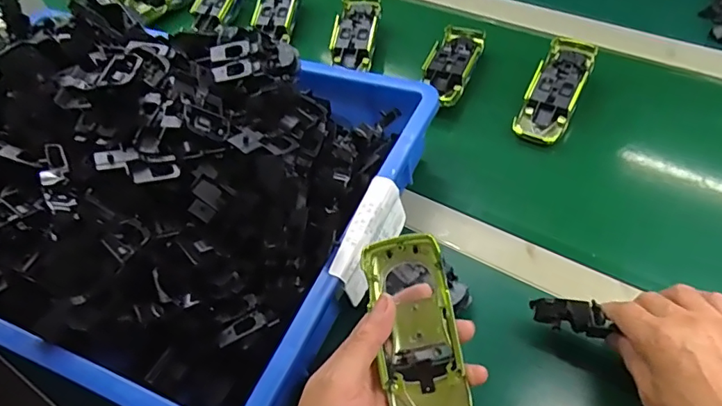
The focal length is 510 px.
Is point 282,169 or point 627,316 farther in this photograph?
point 282,169

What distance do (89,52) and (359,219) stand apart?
0.326 m

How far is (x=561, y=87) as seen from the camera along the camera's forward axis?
557 mm

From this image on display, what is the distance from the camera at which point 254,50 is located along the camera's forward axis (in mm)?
520

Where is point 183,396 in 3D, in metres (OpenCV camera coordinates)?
(-0.143, 0.158, 0.422)

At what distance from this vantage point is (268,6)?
0.746 meters

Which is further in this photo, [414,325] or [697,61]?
[697,61]

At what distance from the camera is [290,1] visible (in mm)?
746

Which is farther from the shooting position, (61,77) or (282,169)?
(61,77)

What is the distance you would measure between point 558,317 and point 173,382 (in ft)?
1.025

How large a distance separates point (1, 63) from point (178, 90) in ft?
0.580

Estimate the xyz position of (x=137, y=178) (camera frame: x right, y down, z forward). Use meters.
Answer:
(-0.175, -0.018, 0.425)

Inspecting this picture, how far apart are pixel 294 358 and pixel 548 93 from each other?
15.64 inches

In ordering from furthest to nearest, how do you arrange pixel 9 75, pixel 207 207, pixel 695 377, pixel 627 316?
pixel 9 75, pixel 207 207, pixel 627 316, pixel 695 377

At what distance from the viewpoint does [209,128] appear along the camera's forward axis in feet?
1.485

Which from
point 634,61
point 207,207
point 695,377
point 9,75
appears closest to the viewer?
point 695,377

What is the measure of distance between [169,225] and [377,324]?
0.825ft

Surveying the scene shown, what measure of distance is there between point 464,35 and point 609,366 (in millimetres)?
436

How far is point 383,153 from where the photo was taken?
1.516 ft

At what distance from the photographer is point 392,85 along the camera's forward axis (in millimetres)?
521

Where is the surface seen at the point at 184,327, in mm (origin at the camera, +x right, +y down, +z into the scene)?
(-140, 101, 418)

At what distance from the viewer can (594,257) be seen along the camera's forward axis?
1.489 ft

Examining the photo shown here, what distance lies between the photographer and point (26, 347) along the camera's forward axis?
40.5cm
